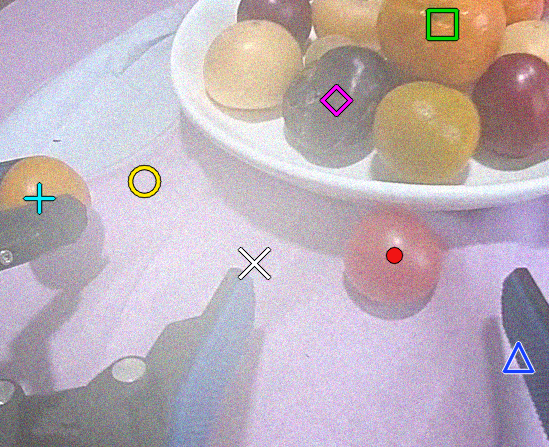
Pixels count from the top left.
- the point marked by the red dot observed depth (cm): 14
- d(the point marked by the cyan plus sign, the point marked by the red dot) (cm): 13
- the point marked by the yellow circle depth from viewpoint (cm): 22
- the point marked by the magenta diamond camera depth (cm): 17
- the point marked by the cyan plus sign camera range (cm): 17
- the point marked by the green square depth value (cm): 14
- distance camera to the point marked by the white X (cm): 18
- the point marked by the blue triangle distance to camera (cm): 10
